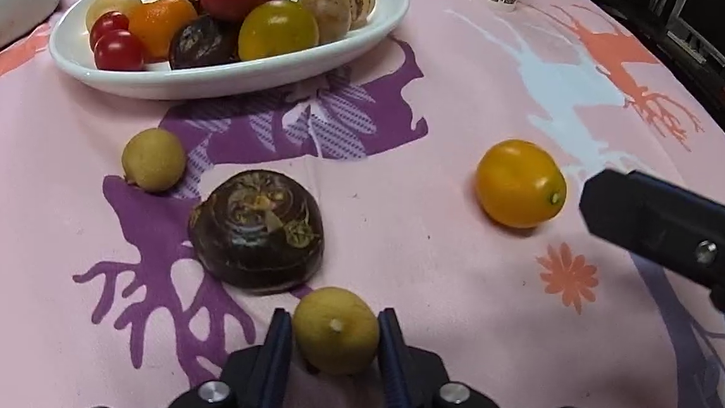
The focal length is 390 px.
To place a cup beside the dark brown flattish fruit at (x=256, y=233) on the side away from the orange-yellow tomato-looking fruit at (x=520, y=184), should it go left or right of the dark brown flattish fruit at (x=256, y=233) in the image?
Left
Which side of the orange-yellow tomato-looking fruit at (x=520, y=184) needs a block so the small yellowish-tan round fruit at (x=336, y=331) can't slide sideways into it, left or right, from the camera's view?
Left
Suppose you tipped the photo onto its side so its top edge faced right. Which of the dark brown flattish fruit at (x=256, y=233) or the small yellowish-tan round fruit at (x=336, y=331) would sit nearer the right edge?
The dark brown flattish fruit
